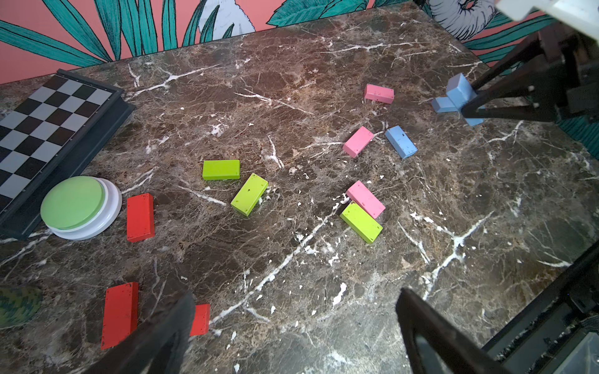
To close the gap between the red block at (119, 325) and the paired pink block at (358, 192) by moving only the paired pink block at (358, 192), which way should the arm slide it in the image, right or left?

left

Suppose the robot wants the red block at (119, 325) dead centre in its view. Should it rotate the camera left or right?

left

If you pan a magnifier downward starting at the photo's top edge, which of the red block at (119, 325) or the paired lime green block at (354, 214) does it pass over first?

the paired lime green block

If this image is rotated 90 degrees clockwise, would the paired pink block at (358, 192) end up below or above the gripper?

below

